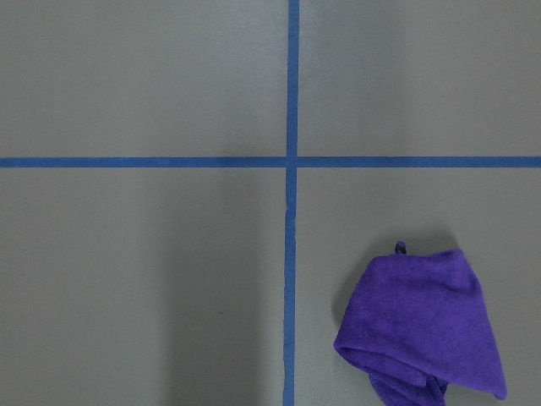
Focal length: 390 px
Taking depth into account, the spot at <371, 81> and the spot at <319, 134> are 68 mm apart.
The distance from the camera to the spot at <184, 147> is 368 mm.
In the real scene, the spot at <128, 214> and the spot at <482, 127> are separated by 332 mm, point to point.
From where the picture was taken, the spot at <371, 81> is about 358 mm away.
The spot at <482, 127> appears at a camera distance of 348 mm.
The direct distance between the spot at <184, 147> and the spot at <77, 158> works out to 105 mm.
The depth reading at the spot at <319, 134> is 359 mm.
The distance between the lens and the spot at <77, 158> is 375 mm.
